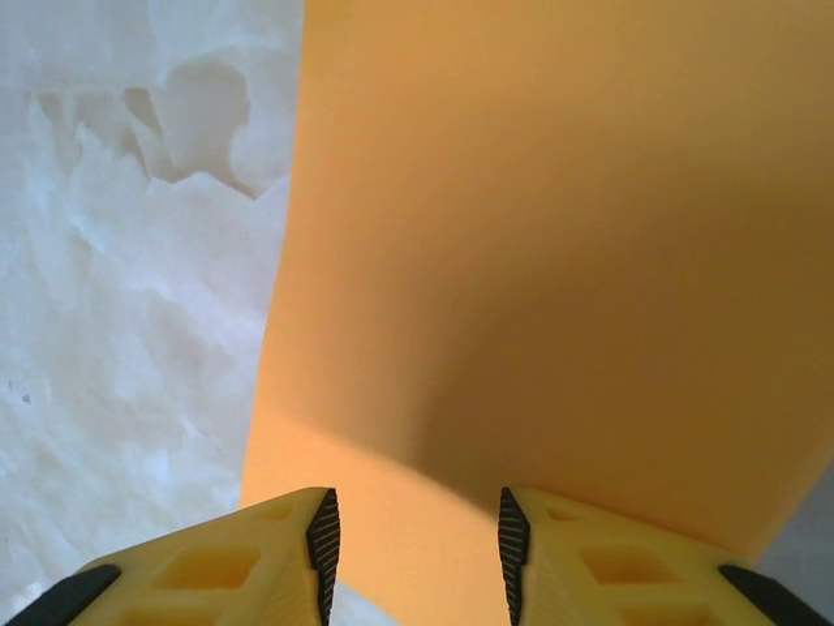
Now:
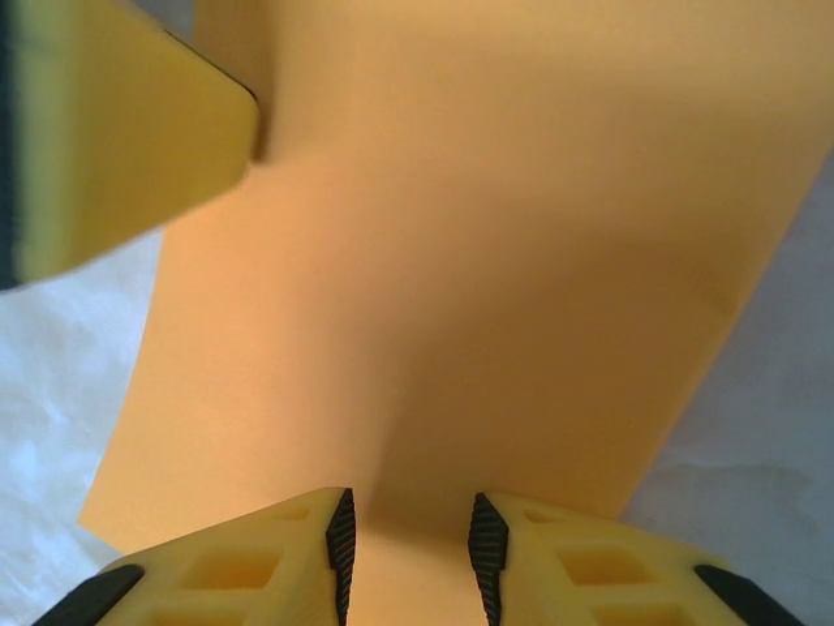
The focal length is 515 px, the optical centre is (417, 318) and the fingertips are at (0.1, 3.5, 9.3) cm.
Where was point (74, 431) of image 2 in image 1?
[207, 444]
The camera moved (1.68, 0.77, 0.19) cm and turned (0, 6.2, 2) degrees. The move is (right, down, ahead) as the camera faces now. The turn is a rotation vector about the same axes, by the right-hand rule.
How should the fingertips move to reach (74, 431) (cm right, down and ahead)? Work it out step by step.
Match in image 1: (207, 444)
Lens distortion: small
Corrected for the turn = (207, 444) rotated by (0, -6.2, -2) degrees = (144, 459)
Shift in x = 144 - 74 = 70 px
Pixels from centre = 144 - 417 = -273 px
Depth = (focal length · move right - pixels from centre · move ahead) / shift = (515 · 1.68 - (-273) · 0.19) / 70 = (865.2 - (-51.87)) / 70 = 917.07 / 70 = 13.1 cm
Right of the camera = (x - centre x) · depth / focal length = (74 - 417) · 13.1 / 515 = -8.7 cm
Down from the camera = (y - centre y) · depth / focal length = (431 - 318) · 13.1 / 515 = 2.9 cm
Offset = (right, down, depth) - fingertips = (-8.7, 2.9, 13.1) - (0.1, 3.5, 9.3) = (-8.8, -0.6, 3.8) cm
Between the fingers? no
